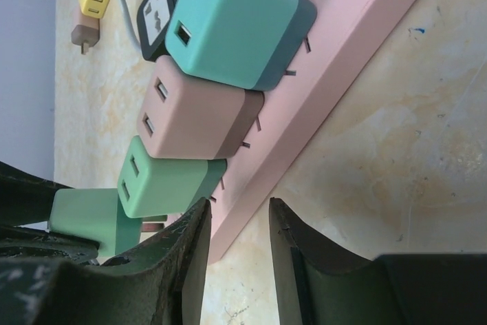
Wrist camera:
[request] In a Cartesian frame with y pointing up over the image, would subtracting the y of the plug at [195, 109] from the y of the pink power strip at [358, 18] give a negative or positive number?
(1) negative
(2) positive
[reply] (2)
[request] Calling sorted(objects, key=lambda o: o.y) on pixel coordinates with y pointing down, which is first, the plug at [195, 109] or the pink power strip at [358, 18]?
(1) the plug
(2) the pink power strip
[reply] (2)
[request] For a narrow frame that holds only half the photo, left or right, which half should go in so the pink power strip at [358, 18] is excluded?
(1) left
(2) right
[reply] (1)
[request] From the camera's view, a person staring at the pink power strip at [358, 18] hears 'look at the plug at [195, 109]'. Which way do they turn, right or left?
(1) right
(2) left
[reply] (2)
